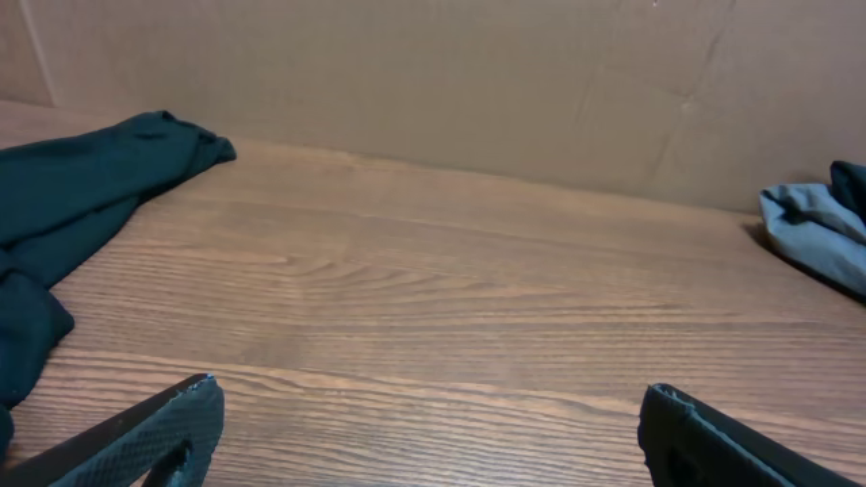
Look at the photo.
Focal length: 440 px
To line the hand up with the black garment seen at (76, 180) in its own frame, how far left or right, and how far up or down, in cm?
Left 31.2 cm and down 4.5 cm.
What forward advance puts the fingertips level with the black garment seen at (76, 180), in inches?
11.6 in.
